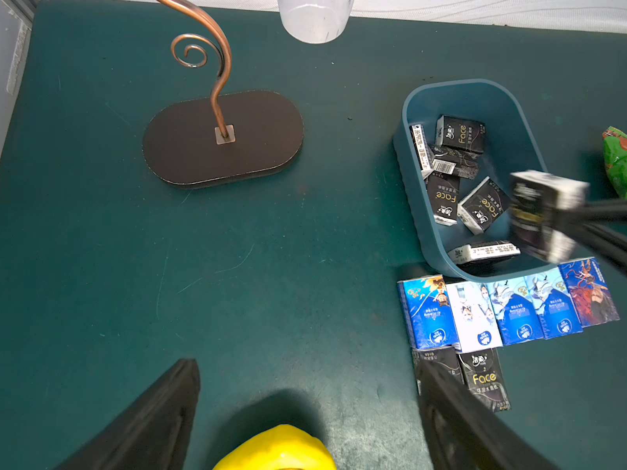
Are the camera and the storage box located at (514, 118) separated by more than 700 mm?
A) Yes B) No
B) No
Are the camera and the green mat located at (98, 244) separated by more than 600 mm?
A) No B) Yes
A) No
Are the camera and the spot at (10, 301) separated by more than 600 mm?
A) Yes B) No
B) No
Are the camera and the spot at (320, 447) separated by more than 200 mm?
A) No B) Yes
B) Yes
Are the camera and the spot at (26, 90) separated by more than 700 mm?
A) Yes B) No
B) No
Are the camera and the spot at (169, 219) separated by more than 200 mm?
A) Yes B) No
A) Yes
